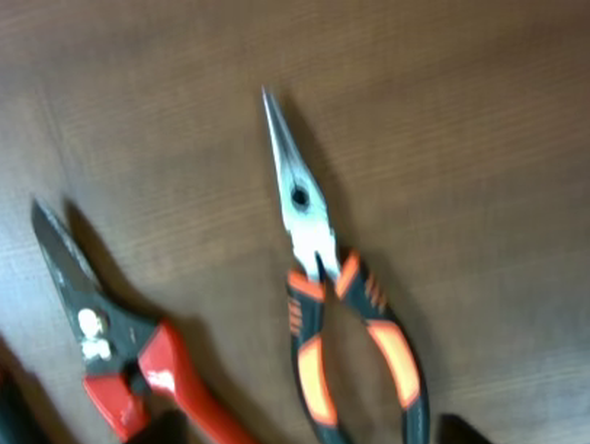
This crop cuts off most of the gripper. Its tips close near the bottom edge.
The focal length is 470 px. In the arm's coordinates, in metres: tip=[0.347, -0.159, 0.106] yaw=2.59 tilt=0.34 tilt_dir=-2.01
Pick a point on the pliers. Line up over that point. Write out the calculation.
Pliers: pixel (311, 380)
Going straight down, the gripper lands at: (320, 321)
Offset right in the picture ≈ -0.004 m
Offset up in the picture ≈ -0.025 m
Picture right, in the arm's axes = (cos(yaw), sin(yaw)) = (cos(2.59), sin(2.59)) = (-0.852, 0.524)
Picture up, in the arm's axes = (-sin(yaw), cos(yaw)) = (-0.524, -0.852)
Move = offset right × picture right + offset up × picture up = -0.004 × (-0.852, 0.524) + (-0.025) × (-0.524, -0.852) = (0.017, 0.019) m
Goal = tip + move = (0.347, -0.159) + (0.017, 0.019) = (0.364, -0.140) m
Distance to move = √(0.017² + 0.019²) = 0.025 m
Lined up to begin with (within 0.02 m)? 0.025 ≥ 0.02, so no
